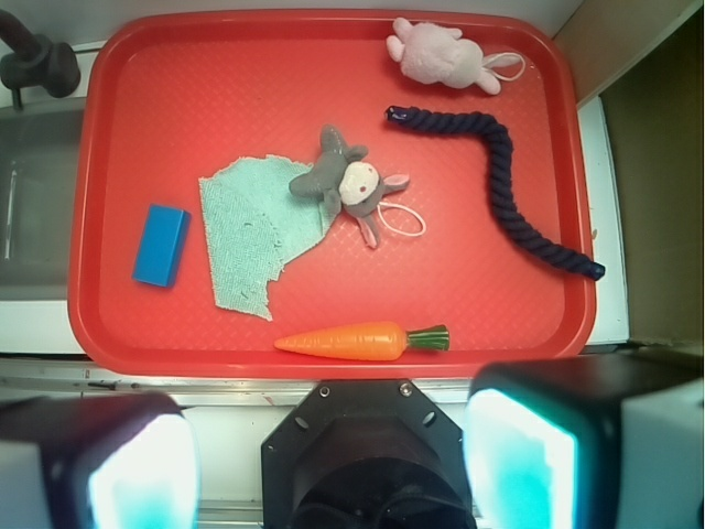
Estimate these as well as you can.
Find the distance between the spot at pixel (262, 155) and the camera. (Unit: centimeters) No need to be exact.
About 32 cm.
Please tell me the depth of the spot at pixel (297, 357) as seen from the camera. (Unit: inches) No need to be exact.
About 12 in.
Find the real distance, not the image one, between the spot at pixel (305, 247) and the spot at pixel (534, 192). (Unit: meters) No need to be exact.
About 0.21 m.
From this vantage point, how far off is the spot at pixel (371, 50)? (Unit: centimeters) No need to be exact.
About 33 cm.
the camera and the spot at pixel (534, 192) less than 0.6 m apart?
Yes.
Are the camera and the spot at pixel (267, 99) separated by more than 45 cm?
No.
